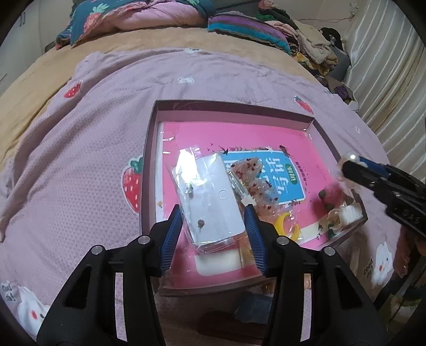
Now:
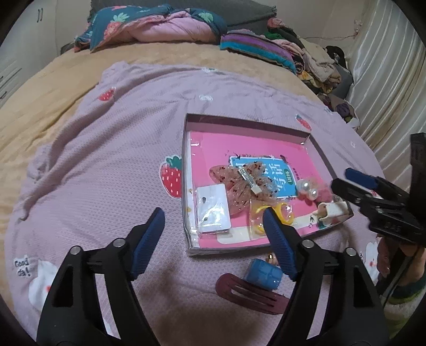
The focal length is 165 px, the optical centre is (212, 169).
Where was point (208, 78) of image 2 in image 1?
[191, 59]
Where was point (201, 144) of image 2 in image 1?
[176, 138]
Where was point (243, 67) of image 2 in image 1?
[233, 47]
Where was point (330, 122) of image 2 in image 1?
[331, 104]
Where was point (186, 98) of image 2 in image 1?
[162, 83]
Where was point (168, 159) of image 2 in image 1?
[132, 162]
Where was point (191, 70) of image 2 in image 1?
[172, 52]
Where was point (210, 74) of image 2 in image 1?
[193, 55]
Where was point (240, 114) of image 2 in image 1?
[227, 96]
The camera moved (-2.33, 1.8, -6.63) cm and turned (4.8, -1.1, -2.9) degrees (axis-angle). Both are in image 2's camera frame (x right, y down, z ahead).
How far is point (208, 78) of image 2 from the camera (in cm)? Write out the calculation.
Match in image 1: (191, 59)
Lens distortion: too large to triangulate
Depth by eye ≈ 46.2 cm
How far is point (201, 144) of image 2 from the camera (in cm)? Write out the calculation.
Match in image 1: (176, 138)
Lens distortion: small
With the camera's turn undone = (176, 138) rotated by (-4.8, 1.1, 2.9) degrees = (181, 151)
Disparity in x = 181 − 201 = -20 px
Pixels from centre = 181 − 212 = -31 px
Depth = (focal length × move right − pixels from centre × move ahead) ÷ disparity = (165 × (-2.33) − (-31) × (-6.63)) ÷ (-20) = (-384.45 − 205.53) ÷ (-20) = -589.98 ÷ (-20) = 29.5 cm
